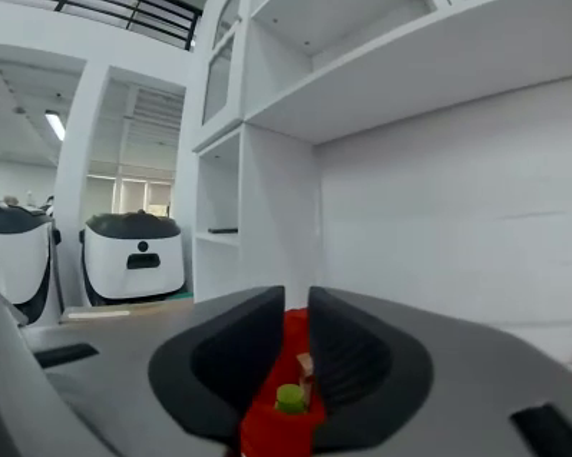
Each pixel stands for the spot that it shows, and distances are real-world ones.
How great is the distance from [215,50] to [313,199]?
0.546 m

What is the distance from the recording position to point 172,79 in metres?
1.605

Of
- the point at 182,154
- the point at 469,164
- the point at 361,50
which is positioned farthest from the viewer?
the point at 182,154

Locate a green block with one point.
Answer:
[290, 396]

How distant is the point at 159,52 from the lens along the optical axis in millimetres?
1464

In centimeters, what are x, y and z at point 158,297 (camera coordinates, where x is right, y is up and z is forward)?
(-64.4, -37.2, 105.0)

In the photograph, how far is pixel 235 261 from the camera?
0.670 metres

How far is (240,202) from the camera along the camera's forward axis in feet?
1.345

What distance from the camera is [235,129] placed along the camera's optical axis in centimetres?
42.7

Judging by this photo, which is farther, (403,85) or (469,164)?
(469,164)

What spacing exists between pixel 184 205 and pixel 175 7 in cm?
247.0

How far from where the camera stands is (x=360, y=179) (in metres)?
0.459

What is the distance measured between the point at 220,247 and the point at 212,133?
12.64 inches

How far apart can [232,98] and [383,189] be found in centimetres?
38.0

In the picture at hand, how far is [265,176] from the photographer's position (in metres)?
0.438

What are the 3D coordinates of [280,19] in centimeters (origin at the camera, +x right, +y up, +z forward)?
(-2.3, 51.4, 38.2)

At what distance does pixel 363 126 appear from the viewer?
1.346 feet

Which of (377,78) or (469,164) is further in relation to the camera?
(469,164)
